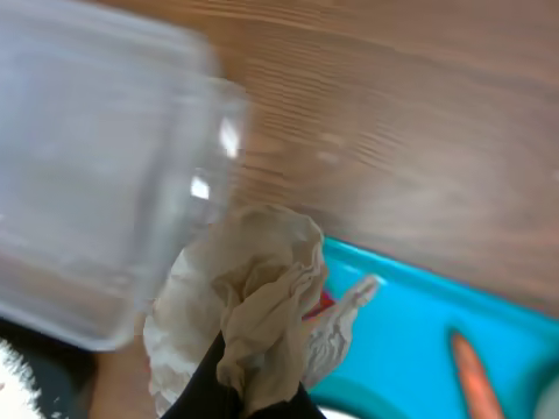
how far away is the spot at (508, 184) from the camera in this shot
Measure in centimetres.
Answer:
28.6
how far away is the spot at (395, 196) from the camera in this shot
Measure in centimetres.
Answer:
29.3
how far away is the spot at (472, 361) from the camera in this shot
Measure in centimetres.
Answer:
28.2
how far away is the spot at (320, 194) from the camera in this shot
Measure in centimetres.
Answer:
29.8
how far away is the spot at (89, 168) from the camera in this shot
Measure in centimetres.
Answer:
31.1
